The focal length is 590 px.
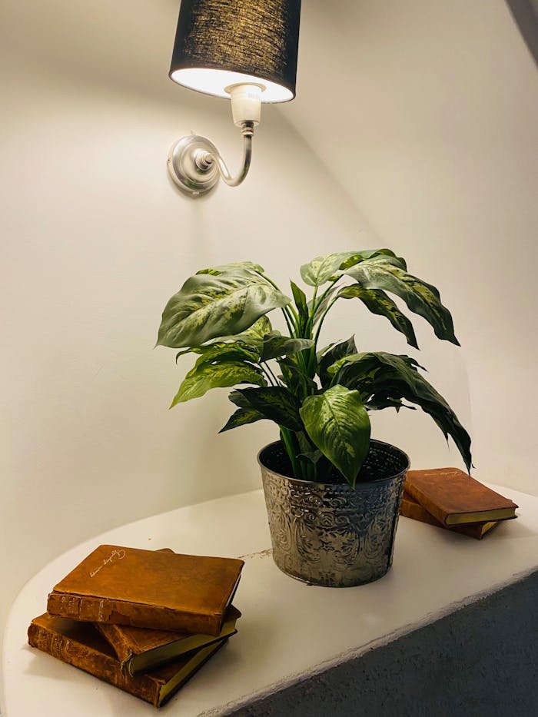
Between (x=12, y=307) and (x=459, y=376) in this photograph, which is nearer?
(x=12, y=307)

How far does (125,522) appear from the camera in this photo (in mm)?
1023

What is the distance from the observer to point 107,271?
0.97 metres

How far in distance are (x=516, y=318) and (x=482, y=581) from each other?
21.5 inches

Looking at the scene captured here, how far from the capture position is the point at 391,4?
875 millimetres

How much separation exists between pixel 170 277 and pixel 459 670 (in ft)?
2.43

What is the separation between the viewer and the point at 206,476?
111 cm

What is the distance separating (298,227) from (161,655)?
0.82m

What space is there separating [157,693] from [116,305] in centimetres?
59

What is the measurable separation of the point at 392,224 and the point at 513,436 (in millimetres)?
511

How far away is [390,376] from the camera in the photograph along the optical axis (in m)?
0.77

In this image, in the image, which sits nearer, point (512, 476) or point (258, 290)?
point (258, 290)

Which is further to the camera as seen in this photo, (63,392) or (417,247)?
(417,247)

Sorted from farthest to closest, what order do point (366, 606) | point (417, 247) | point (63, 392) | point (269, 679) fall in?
point (417, 247), point (63, 392), point (366, 606), point (269, 679)

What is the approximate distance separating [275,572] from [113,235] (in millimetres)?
588

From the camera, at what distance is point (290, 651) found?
0.68 m

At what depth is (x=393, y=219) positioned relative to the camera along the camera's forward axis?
4.01ft

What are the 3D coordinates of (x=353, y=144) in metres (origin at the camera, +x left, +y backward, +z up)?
(-0.16, -1.13, 0.41)

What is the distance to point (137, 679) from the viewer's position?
2.00 ft

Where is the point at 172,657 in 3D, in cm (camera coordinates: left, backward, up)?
(10, -62, -32)

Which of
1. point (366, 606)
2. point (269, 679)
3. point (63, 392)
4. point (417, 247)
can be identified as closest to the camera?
point (269, 679)

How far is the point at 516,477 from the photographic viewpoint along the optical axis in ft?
4.04

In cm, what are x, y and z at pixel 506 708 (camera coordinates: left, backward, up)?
(-33, -82, -49)
